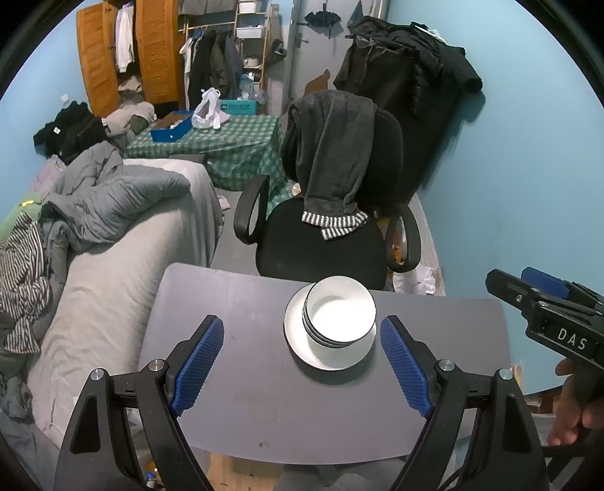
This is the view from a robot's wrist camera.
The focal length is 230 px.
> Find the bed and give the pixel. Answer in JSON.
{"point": [113, 264]}
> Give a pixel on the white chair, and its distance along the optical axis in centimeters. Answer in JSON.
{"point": null, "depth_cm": null}
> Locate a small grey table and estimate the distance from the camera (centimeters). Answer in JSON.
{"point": [245, 397], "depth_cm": 35.2}
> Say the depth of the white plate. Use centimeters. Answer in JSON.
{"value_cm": 35.9}
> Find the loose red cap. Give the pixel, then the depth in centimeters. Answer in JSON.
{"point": null, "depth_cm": null}
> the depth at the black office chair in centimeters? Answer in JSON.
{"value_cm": 84.3}
